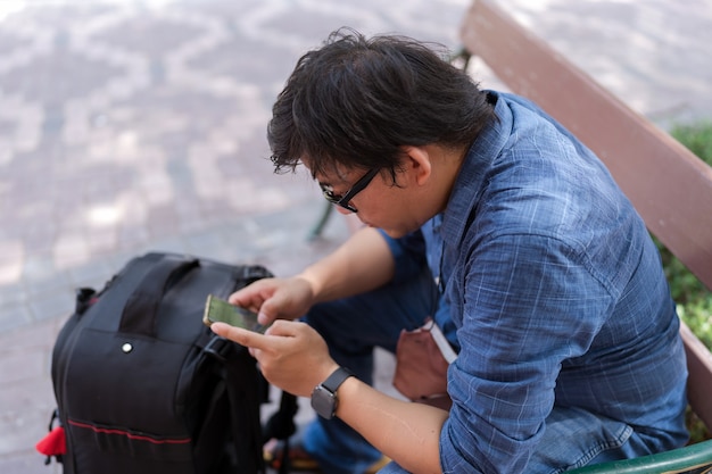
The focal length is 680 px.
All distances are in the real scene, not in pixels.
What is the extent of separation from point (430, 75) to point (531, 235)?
34 centimetres

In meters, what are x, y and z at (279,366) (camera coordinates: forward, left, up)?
(1.40, 0.16, -0.27)

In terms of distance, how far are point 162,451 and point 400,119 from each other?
909 mm

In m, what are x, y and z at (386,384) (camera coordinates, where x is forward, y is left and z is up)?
(2.44, -0.11, -0.53)

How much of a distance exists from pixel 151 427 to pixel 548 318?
88 cm

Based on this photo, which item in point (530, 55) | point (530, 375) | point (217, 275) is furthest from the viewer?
point (530, 55)

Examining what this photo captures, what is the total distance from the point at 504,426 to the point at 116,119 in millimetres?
3459

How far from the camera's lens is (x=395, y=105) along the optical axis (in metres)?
1.14

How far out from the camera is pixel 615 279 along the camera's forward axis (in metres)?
1.19

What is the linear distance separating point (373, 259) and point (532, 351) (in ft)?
2.37

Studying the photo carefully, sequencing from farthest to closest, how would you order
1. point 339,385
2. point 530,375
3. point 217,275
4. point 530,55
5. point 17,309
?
1. point 17,309
2. point 530,55
3. point 217,275
4. point 339,385
5. point 530,375

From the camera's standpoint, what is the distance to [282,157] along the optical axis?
1.25 m

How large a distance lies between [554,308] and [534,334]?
0.18 ft

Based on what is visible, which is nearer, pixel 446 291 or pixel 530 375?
pixel 530 375

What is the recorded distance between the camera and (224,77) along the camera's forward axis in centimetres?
452

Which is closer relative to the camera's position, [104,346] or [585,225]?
[585,225]

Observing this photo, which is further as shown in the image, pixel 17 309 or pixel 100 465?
pixel 17 309

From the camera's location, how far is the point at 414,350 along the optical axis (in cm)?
166

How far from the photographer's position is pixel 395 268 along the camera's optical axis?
180cm

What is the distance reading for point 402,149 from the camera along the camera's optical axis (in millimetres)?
1156

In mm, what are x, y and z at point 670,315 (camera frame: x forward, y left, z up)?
(1414, -657, -164)

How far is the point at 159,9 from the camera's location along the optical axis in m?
5.62

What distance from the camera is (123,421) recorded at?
4.82ft
